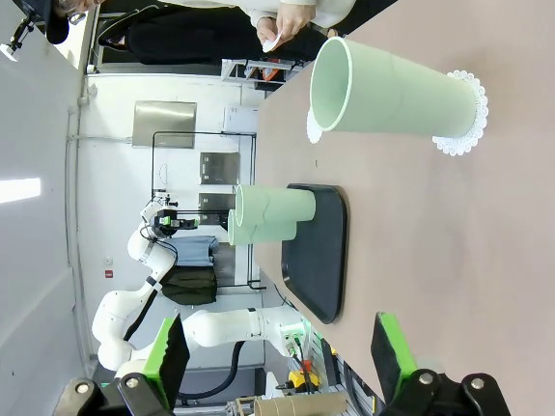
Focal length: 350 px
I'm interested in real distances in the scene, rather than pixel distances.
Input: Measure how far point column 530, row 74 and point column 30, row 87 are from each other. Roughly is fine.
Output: Somewhere around 3.37 m.
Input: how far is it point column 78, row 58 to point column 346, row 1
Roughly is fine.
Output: That's roughly 4.01 m.
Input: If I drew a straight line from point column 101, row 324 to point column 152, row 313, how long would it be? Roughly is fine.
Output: The distance is about 3.42 m.
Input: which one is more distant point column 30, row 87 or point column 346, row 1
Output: I'd go with point column 30, row 87.
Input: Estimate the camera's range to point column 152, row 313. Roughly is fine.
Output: Estimated at 4.16 m.
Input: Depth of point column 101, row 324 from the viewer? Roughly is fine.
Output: The depth is 1.04 m.
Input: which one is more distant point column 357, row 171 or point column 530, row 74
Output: Point column 357, row 171 is further away.
